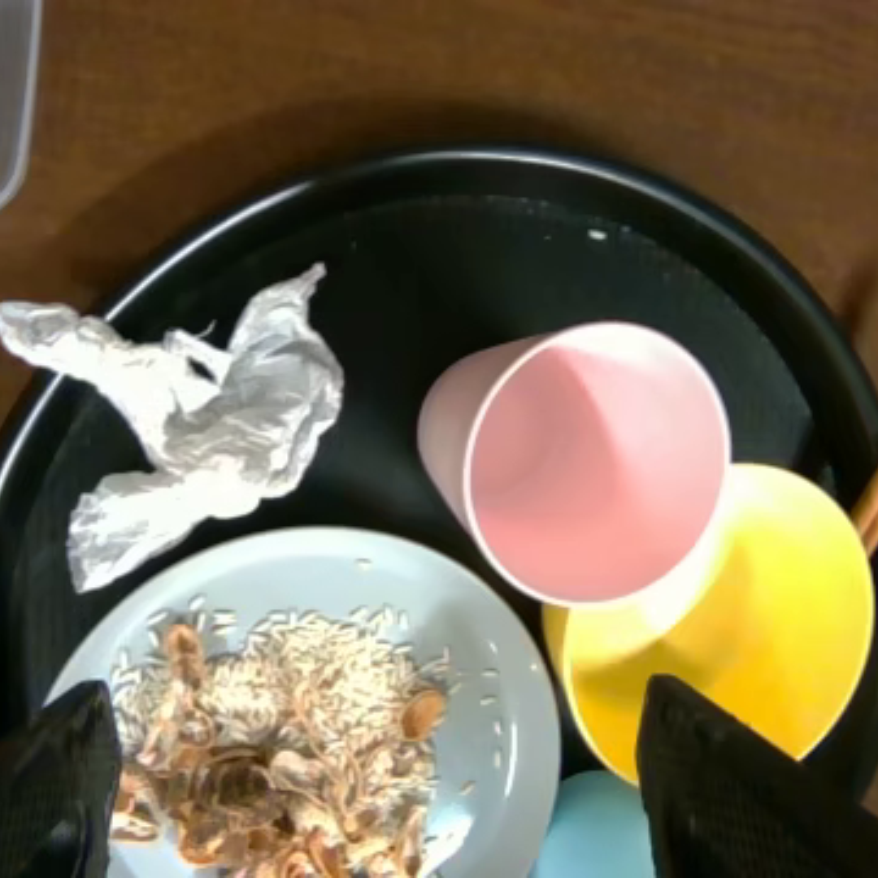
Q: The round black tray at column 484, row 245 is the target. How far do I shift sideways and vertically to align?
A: Right: 4 centimetres, then up: 1 centimetre.
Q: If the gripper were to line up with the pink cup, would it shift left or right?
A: Right.
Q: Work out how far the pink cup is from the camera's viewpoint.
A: Approx. 27 centimetres.
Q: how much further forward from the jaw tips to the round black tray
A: Approx. 21 centimetres.
